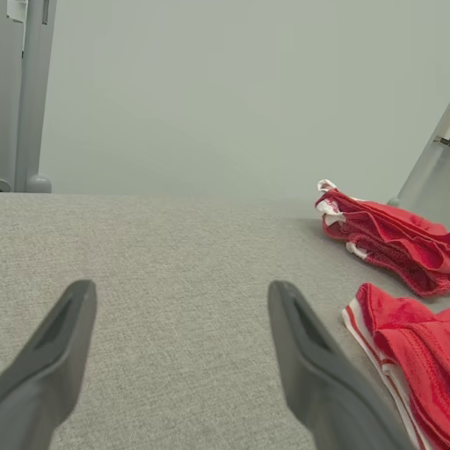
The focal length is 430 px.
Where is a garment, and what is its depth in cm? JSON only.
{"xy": [404, 243], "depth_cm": 37.7}
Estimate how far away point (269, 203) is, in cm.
47.4
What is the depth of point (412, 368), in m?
0.248
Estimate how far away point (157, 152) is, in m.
0.721
